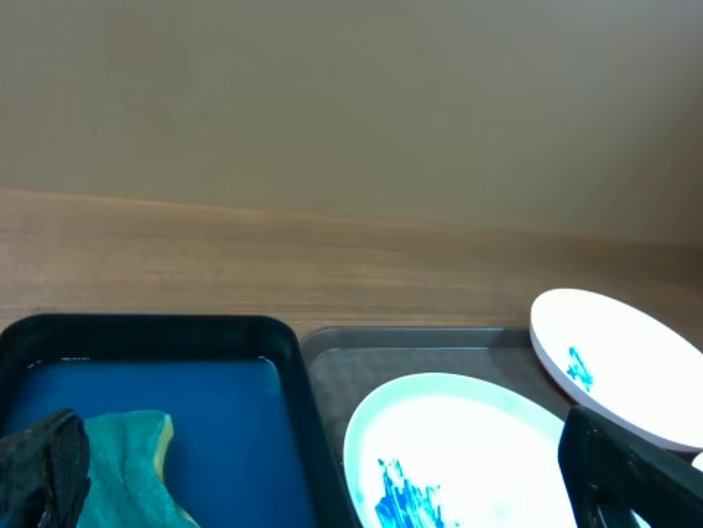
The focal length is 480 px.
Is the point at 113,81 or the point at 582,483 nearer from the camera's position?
the point at 582,483

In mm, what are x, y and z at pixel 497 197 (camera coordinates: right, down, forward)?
(217, -100, 726)

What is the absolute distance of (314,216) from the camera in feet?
2.104

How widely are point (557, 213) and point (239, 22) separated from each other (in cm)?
55.5

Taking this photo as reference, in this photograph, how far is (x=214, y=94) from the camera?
0.536 m

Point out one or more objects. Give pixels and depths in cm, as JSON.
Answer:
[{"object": "back plate", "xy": [640, 365], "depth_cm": 46.8}]

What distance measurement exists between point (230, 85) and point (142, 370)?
0.348 metres

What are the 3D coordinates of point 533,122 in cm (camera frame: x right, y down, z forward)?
(25.3, -19.7, 67.5)

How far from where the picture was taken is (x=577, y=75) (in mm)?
655

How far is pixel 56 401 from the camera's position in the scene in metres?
0.287

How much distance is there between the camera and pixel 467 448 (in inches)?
13.20

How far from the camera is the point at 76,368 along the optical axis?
31.2 centimetres

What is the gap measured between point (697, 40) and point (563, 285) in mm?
395

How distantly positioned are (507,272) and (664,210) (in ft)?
1.344

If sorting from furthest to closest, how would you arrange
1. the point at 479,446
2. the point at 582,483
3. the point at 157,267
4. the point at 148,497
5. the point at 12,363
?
the point at 157,267, the point at 479,446, the point at 12,363, the point at 148,497, the point at 582,483

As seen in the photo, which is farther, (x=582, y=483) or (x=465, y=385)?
(x=465, y=385)

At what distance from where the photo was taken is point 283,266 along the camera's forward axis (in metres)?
0.509

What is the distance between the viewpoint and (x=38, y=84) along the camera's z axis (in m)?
0.479
